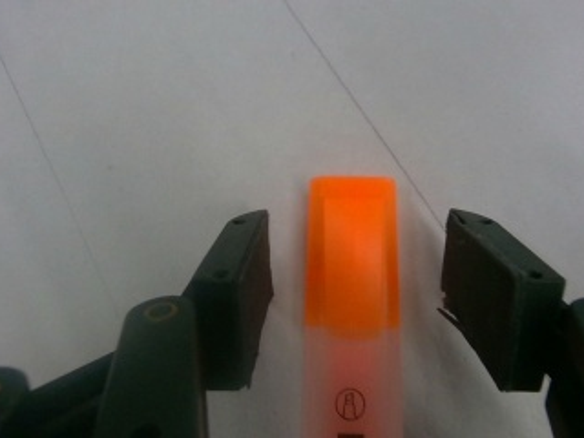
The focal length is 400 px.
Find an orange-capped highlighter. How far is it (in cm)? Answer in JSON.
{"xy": [353, 402], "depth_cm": 9.2}
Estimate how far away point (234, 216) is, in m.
0.120
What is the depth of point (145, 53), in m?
0.132
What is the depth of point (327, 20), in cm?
13.3
